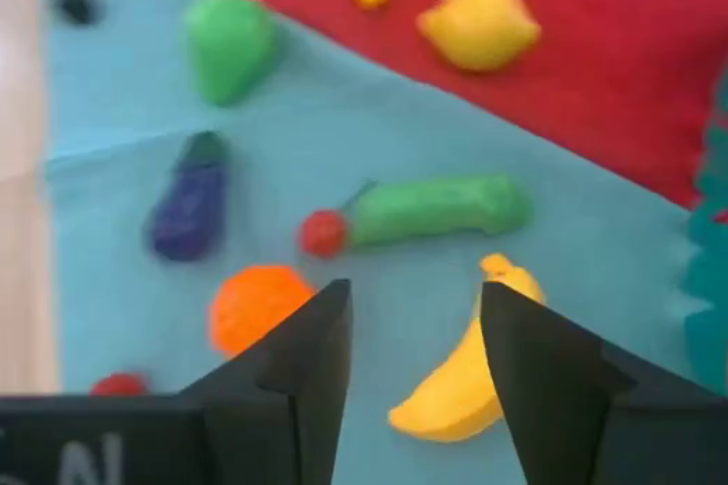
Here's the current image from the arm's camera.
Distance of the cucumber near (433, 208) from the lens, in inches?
Around 8.6 inches
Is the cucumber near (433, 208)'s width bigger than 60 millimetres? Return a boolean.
False
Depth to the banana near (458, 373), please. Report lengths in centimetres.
Around 19.9 centimetres
